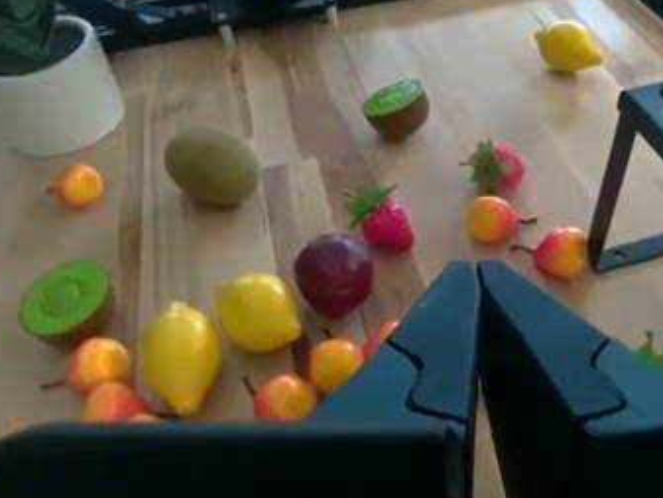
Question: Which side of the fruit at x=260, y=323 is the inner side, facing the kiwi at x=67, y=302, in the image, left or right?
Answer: left

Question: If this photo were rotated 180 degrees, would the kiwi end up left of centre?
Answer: no

